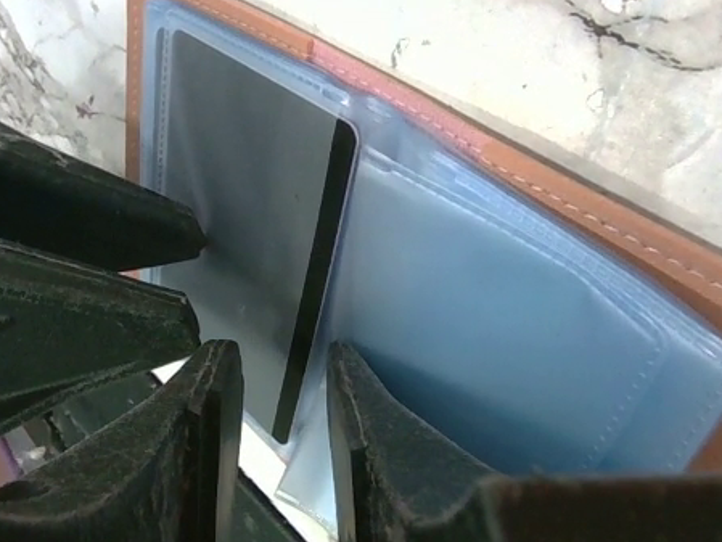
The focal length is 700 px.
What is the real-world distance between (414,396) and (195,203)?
72 mm

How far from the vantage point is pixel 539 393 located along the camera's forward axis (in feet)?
0.38

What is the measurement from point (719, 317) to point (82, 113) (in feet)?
0.61

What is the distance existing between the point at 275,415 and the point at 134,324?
0.05m

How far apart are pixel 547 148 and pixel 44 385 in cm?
10.4

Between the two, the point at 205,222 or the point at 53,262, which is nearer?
the point at 53,262

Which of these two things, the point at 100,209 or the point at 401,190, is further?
the point at 100,209

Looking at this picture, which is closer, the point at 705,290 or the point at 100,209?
the point at 705,290

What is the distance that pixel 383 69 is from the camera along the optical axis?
124 millimetres

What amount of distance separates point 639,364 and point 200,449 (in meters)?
0.06

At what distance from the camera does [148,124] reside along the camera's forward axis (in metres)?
0.17

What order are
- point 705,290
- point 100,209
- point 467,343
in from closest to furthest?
point 705,290 < point 467,343 < point 100,209

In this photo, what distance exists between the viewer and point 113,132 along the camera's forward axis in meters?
0.20

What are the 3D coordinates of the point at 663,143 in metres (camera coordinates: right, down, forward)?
(0.040, -0.017, 0.095)

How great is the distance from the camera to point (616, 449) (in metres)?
0.11

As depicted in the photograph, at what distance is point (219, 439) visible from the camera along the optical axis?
0.12 metres

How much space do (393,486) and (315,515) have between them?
10.4 cm

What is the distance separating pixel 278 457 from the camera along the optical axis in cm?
17.7

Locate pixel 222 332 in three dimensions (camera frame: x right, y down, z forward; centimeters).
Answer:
(-3.5, 1.5, 17.4)

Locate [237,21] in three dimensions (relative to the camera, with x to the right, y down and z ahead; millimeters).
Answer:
(-26, -52, 142)

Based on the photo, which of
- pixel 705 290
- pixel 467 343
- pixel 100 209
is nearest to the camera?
pixel 705 290

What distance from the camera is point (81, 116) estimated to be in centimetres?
21.1

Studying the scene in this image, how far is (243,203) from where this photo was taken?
154 mm
